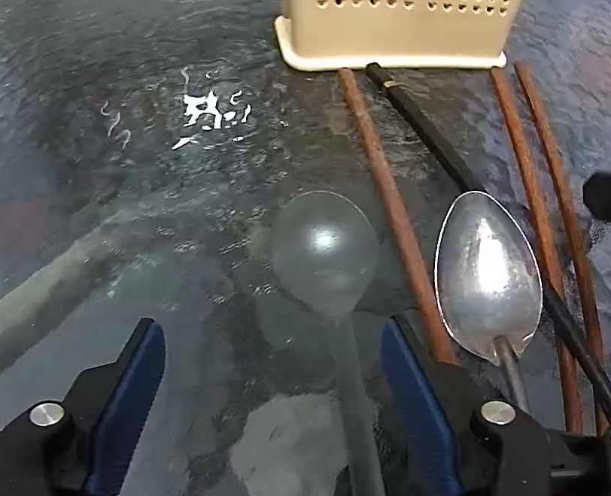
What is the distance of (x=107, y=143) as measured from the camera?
191 millimetres

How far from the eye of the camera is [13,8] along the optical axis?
0.283 metres

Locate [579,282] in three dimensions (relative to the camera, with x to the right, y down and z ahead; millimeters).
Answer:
(106, 15, 156)

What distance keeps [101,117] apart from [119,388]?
15.9 centimetres

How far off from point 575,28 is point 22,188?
396 millimetres

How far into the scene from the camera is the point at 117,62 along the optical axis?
0.230 m

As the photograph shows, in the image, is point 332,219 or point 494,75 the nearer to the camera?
point 332,219

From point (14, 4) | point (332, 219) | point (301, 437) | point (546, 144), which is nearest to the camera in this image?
point (301, 437)

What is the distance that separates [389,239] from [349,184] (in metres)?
0.030

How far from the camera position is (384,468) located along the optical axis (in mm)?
120

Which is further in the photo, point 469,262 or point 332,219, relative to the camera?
point 332,219

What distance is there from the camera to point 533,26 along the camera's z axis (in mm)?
287

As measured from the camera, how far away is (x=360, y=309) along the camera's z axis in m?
0.150

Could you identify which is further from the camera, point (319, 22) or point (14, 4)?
point (14, 4)

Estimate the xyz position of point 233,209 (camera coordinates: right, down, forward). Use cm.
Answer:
(-2.7, -1.4, 17.2)

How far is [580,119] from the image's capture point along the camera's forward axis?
0.221 metres

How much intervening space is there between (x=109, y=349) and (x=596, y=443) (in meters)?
0.136

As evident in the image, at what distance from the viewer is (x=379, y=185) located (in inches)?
7.03

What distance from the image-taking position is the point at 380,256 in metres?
0.162

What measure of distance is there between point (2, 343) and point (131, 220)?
68 millimetres

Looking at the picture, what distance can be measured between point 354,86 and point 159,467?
0.602 ft

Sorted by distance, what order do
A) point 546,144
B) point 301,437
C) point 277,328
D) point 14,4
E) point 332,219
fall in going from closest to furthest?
point 301,437 < point 277,328 < point 332,219 < point 546,144 < point 14,4

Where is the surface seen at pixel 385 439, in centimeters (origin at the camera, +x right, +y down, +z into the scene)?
(2.4, 5.6, 12.5)
